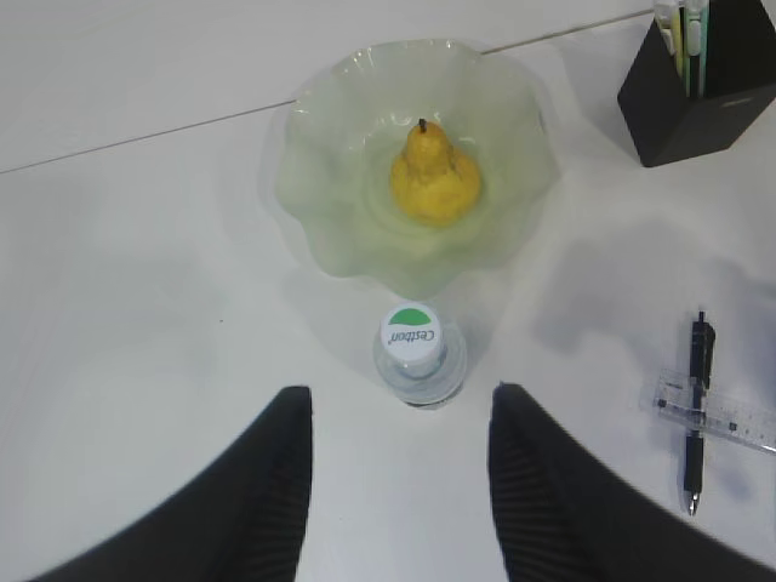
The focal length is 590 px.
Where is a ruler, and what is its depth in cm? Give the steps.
Location: (742, 423)
Endpoints: (710, 433), (724, 397)
Apparent span = √((724 - 710)² + (433 - 397)²) = 39 px
Actual span ≈ 2.9 cm
Depth = focal length × actual span / apparent span = 590 × 2.9 / 39 = 43.9 cm
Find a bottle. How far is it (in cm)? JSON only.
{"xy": [418, 346], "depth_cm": 30.2}
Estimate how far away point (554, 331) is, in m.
0.47
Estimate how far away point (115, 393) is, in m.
0.50
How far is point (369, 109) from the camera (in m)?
0.52
